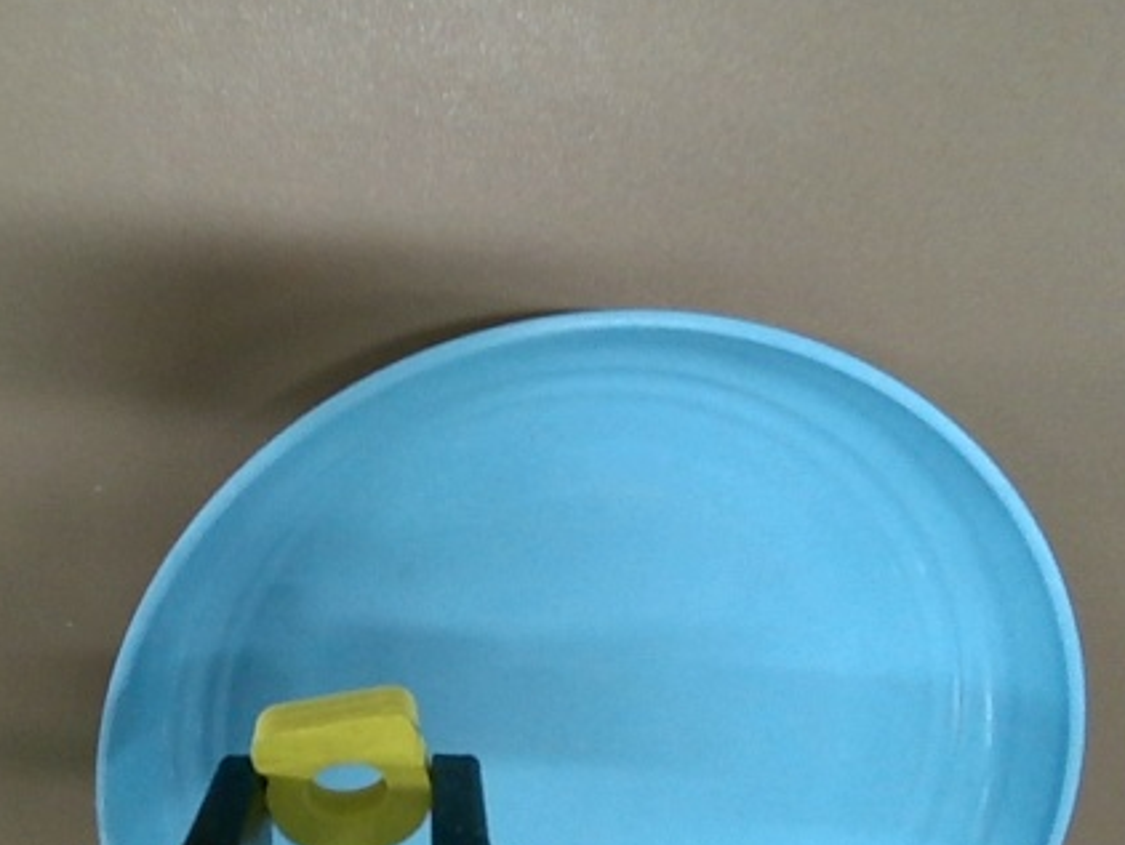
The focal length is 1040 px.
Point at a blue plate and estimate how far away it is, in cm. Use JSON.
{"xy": [678, 566], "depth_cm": 21.5}
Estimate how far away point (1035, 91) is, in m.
0.199
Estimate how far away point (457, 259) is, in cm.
20.0
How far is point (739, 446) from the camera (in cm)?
20.7
